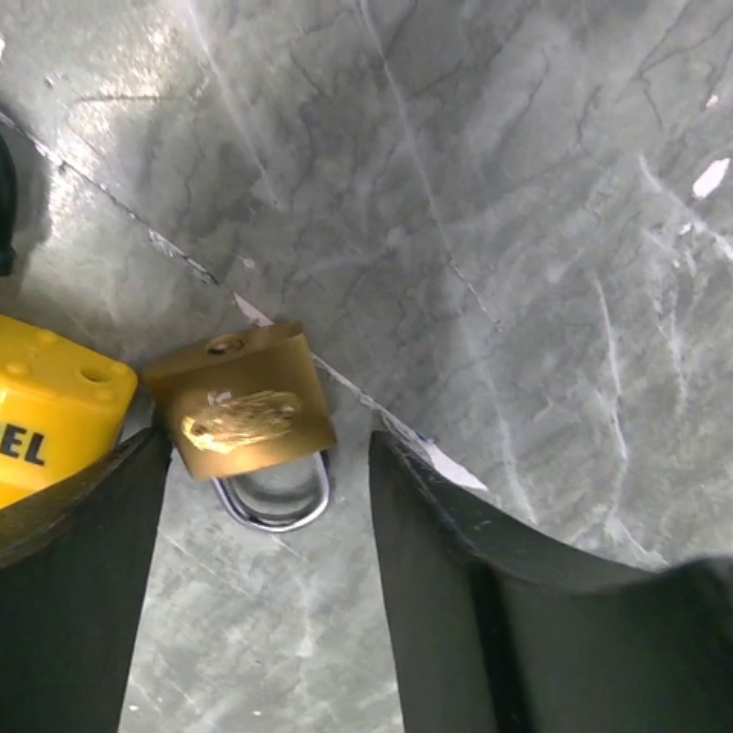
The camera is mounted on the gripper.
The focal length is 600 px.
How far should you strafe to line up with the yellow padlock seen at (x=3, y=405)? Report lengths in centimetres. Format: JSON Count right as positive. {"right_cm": -4.9}
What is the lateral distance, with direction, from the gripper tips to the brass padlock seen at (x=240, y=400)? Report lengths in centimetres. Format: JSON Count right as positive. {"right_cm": -0.5}
